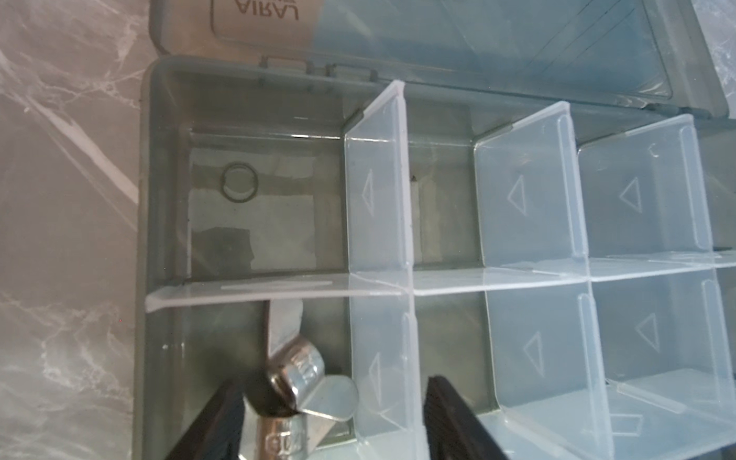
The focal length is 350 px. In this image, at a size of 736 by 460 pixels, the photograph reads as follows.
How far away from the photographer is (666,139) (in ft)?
0.579

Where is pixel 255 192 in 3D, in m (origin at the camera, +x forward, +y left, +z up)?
(0.147, 0.049, 0.015)

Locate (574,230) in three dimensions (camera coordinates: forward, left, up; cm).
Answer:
(14.0, -7.6, 0.1)

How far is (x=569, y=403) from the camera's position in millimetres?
147

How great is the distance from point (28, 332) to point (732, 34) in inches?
18.97

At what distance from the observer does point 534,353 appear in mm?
161

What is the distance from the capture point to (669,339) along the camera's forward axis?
0.183 meters

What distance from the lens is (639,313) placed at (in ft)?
0.637

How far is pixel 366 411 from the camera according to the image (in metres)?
0.140

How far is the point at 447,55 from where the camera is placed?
0.190 meters

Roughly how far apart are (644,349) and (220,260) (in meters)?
0.207

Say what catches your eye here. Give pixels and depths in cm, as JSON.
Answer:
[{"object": "silver wing nut", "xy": [280, 445], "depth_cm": 12.5}]

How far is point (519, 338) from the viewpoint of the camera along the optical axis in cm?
16.9

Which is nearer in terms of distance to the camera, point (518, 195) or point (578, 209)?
point (578, 209)

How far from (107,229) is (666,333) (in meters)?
0.250

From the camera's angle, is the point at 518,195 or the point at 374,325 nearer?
the point at 374,325

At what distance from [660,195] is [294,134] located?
176mm

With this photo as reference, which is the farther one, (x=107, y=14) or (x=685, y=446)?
(x=685, y=446)
